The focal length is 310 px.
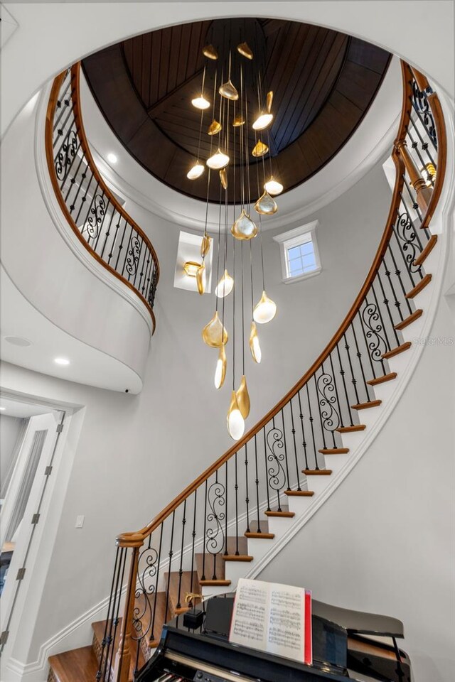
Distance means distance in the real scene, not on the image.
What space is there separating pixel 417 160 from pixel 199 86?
3.41m

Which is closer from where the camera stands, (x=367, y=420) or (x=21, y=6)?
(x=21, y=6)

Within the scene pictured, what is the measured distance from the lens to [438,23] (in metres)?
1.12

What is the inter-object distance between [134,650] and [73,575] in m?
0.90

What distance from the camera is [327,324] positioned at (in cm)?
461

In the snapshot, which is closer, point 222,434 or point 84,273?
point 84,273

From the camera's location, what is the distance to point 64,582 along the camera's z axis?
300 cm

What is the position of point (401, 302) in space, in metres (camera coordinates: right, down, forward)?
(2.29, -0.51, 4.08)

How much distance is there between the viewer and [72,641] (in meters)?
2.97

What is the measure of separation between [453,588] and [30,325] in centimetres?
311

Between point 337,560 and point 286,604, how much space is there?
1035 mm

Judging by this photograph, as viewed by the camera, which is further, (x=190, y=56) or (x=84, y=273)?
(x=190, y=56)

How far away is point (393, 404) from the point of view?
2490 millimetres

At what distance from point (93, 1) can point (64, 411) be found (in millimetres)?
3311

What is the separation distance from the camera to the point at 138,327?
336cm

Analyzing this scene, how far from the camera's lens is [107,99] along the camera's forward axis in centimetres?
451

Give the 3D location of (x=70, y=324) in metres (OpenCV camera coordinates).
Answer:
(-1.14, -0.12, 2.26)

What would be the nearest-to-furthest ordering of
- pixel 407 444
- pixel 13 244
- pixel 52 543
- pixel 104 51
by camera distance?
pixel 13 244 → pixel 407 444 → pixel 52 543 → pixel 104 51

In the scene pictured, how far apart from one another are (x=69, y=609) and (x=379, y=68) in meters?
7.36

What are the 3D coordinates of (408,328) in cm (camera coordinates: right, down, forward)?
(148, -10, 254)

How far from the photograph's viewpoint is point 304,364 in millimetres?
4586

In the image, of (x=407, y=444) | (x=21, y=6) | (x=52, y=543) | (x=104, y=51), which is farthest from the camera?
(x=104, y=51)

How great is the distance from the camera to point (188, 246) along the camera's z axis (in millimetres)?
5605
